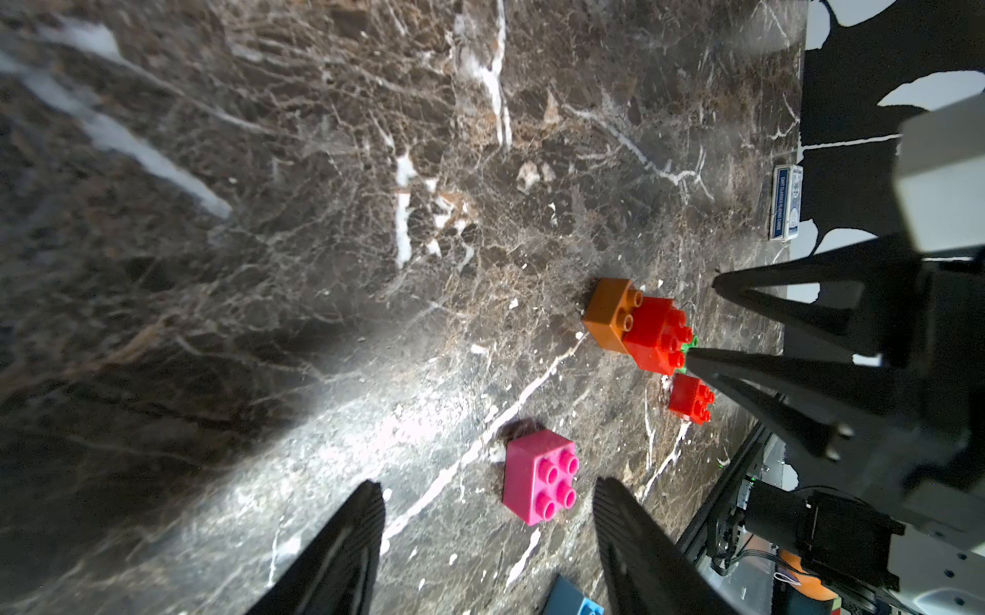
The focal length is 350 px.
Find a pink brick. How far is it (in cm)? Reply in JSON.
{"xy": [542, 462], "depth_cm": 16.6}
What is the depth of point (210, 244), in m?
0.095
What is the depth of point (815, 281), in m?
0.166
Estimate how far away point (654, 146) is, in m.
0.248
